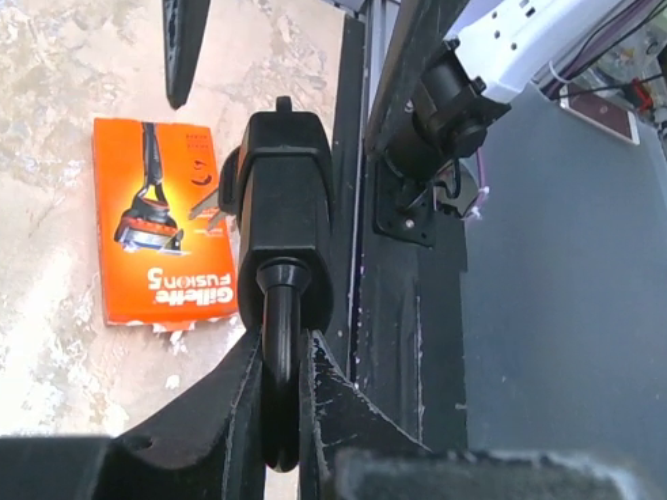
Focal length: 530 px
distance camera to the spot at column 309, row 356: 0.114 m
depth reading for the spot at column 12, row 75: 0.438 m
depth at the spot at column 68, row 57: 0.471 m
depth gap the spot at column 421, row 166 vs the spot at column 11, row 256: 0.174 m
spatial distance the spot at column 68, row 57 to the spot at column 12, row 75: 0.053 m
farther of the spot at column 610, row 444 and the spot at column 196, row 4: The spot at column 610, row 444
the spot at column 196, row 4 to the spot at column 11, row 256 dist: 0.293 m
